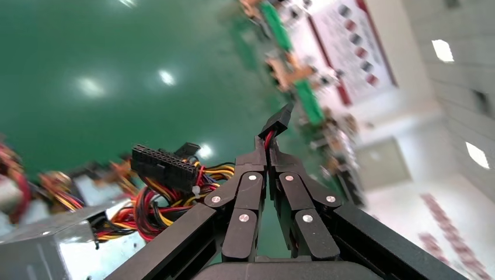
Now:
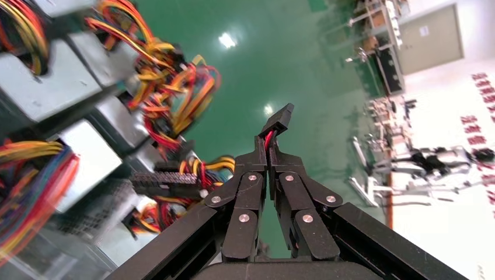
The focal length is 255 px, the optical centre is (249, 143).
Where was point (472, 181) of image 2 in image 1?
out of view
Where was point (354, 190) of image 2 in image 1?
out of view
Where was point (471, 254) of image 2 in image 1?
out of view
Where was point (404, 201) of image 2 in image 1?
out of view
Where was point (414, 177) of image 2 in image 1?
out of view
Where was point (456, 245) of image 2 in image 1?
out of view
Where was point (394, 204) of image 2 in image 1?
out of view
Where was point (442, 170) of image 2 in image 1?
out of view
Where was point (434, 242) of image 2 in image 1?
out of view
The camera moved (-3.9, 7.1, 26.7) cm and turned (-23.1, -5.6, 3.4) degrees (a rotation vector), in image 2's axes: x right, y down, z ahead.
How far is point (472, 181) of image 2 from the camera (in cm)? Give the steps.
Match in image 1: out of view, so can't triangulate
Estimated depth ~ 373.6 cm
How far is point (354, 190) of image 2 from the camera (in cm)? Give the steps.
Match in image 1: out of view, so can't triangulate
Estimated depth ~ 402.2 cm
